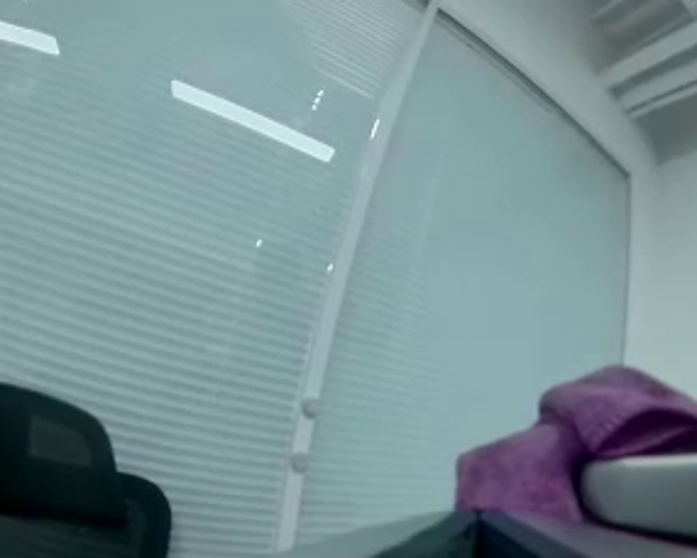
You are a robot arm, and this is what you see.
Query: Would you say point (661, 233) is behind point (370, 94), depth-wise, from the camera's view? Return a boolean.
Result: true
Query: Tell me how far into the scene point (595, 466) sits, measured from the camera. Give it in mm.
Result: Approximately 88mm.
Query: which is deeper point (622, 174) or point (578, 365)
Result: Point (622, 174).
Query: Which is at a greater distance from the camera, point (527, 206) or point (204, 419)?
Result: Point (527, 206).
